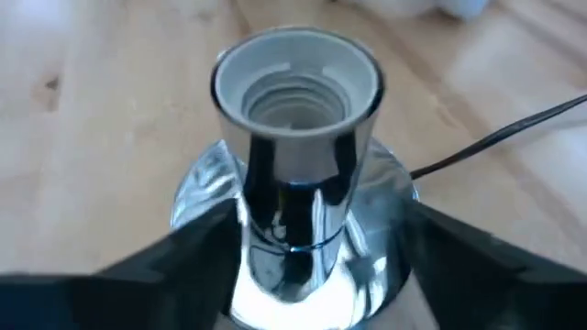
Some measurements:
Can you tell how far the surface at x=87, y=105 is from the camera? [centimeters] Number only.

18.0

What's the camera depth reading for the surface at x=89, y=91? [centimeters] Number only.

18.8

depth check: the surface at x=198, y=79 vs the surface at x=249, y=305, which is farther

surface at x=198, y=79

